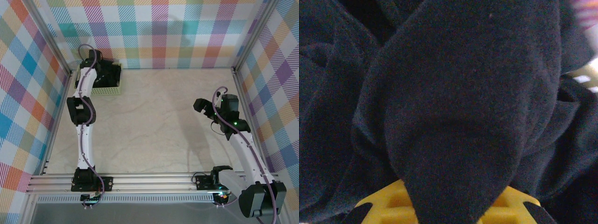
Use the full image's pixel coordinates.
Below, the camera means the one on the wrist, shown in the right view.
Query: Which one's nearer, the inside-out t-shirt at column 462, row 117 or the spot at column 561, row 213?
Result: The inside-out t-shirt at column 462, row 117.
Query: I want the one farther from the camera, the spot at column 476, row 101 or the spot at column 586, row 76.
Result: The spot at column 586, row 76.
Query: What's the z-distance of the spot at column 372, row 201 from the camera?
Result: Roughly 6.3 cm.
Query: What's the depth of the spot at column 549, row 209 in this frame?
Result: Roughly 16.2 cm.
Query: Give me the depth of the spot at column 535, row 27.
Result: Roughly 6.1 cm.
